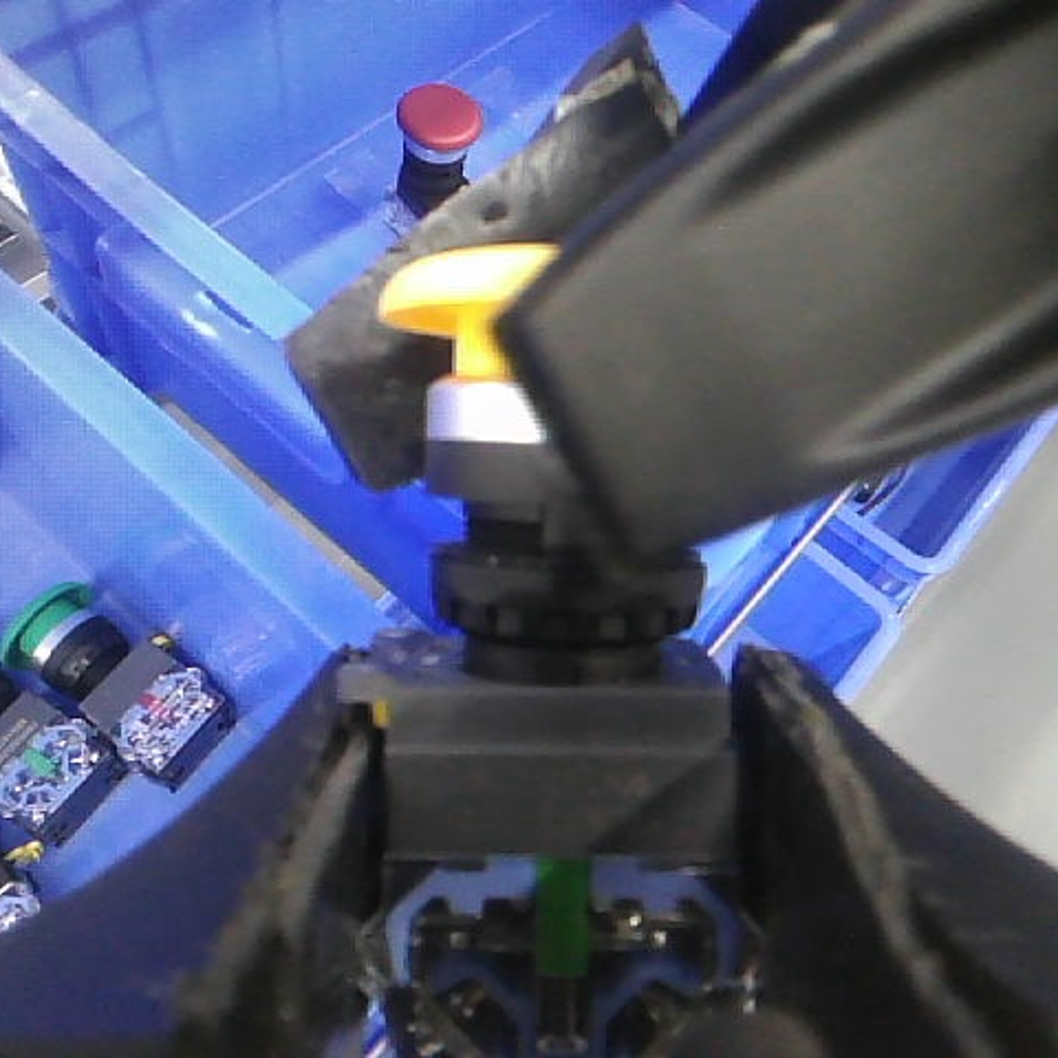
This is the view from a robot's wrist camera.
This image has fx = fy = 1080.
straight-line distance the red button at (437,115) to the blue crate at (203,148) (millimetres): 106
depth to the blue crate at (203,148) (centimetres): 48.7
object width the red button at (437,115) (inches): 1.4
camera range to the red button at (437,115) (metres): 0.480
